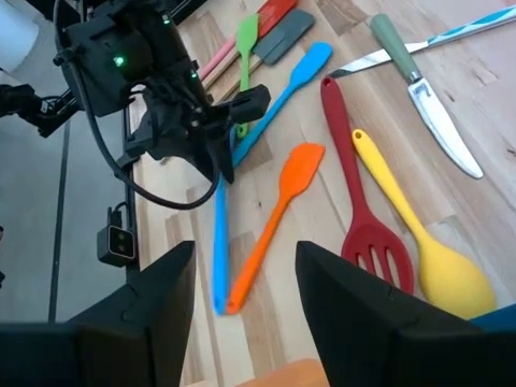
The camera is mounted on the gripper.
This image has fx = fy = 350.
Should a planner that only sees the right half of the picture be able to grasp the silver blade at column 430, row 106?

yes

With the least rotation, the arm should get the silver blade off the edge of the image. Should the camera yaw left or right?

left

